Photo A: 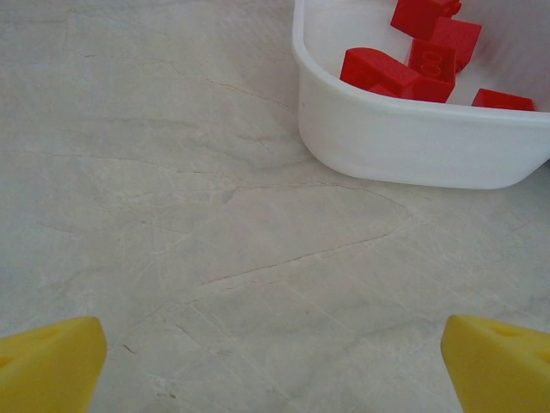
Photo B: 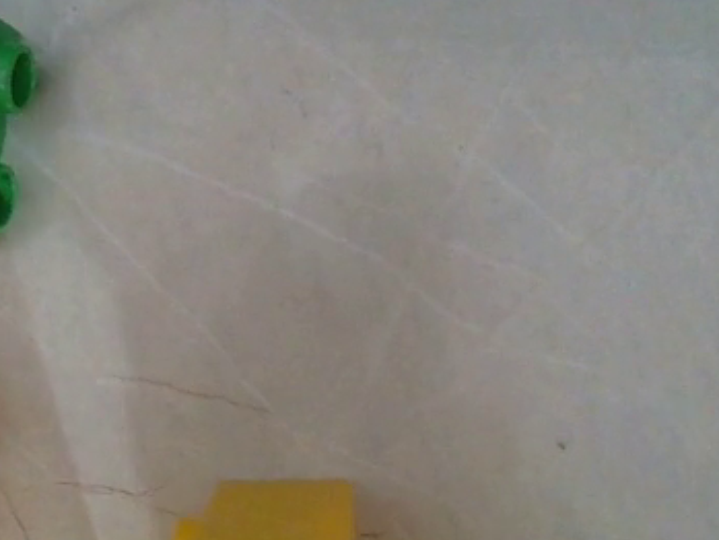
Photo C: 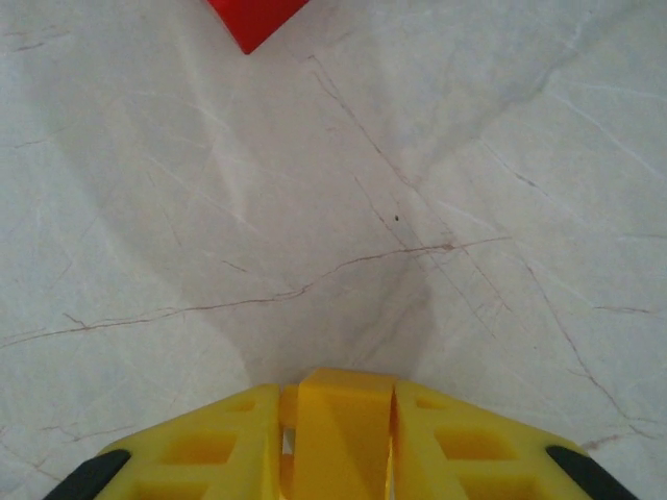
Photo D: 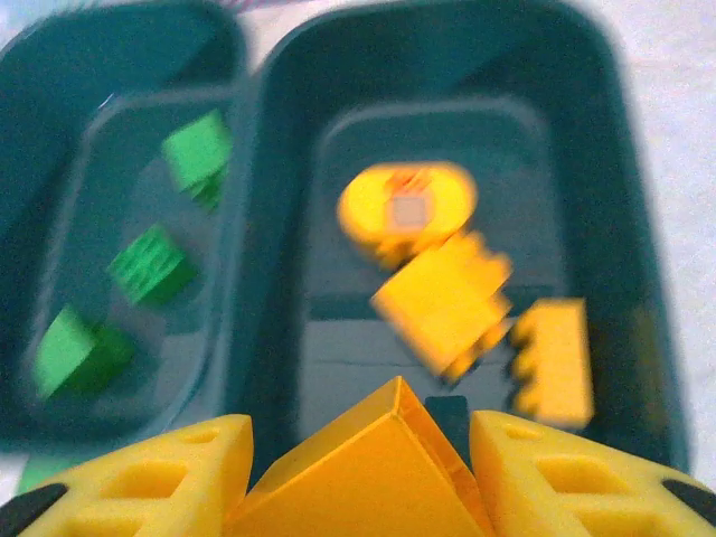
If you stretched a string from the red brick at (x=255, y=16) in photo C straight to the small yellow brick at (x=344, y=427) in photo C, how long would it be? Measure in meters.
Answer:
around 0.093 meters
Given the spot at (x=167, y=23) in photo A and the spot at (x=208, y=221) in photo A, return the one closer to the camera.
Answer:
the spot at (x=208, y=221) in photo A
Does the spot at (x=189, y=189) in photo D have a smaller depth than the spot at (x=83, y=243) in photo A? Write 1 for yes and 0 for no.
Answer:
0
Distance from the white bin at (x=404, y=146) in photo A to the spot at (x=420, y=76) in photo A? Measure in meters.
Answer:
around 0.073 meters
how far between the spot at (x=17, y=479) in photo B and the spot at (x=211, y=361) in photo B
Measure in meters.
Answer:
around 0.034 meters
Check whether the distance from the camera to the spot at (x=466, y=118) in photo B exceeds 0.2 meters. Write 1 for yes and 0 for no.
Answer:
0
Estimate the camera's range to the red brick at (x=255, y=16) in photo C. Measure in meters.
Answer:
around 0.094 meters
